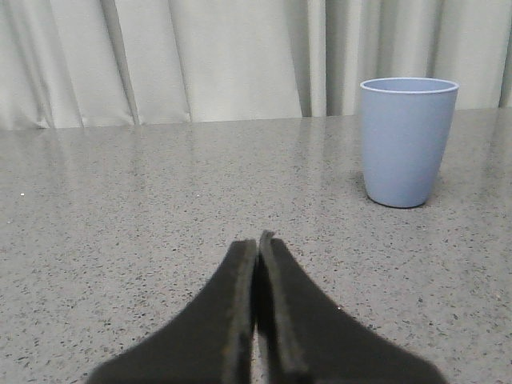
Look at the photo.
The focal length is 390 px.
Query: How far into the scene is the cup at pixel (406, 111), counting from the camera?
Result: 30.6 cm
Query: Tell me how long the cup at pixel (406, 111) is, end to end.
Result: 11.9 cm
